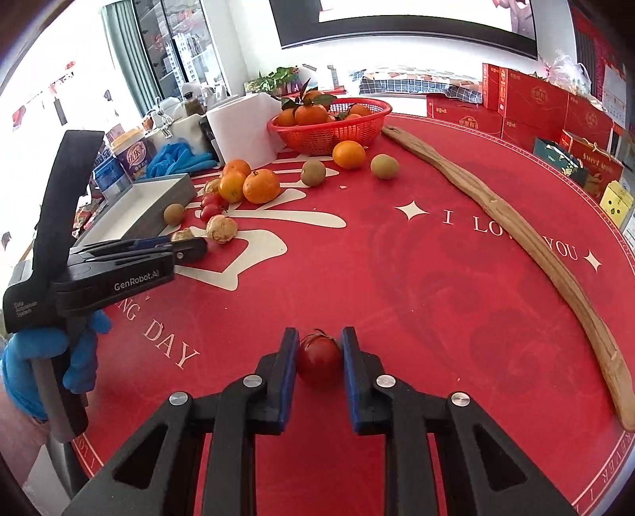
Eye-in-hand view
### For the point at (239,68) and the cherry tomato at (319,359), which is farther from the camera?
the point at (239,68)

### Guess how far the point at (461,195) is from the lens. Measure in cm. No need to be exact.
roughly 19 cm

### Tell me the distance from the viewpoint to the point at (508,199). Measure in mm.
roughly 181 mm

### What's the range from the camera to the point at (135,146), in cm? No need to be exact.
roughly 32 cm

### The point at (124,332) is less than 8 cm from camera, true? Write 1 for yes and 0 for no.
0

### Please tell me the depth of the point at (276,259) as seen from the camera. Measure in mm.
roughly 180 mm

